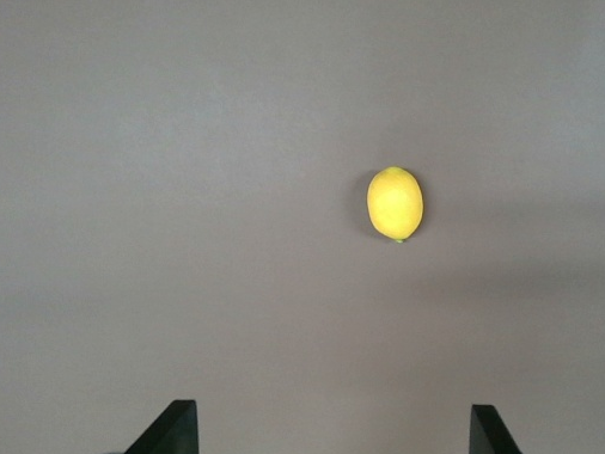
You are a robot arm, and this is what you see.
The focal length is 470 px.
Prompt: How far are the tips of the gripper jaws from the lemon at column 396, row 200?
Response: 38.6 centimetres

